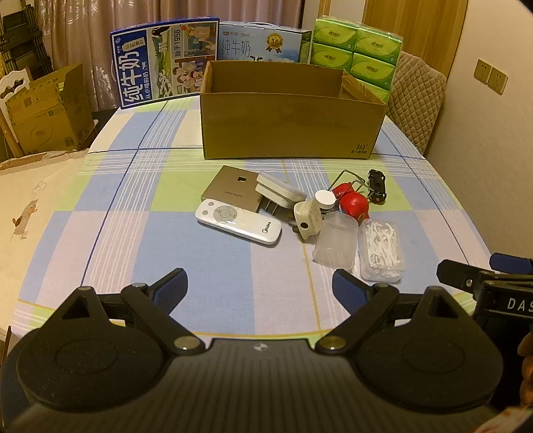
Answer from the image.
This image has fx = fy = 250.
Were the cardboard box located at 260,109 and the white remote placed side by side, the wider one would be the cardboard box.
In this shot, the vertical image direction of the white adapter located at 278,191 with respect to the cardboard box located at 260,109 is down.
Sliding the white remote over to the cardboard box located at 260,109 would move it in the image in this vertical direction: up.
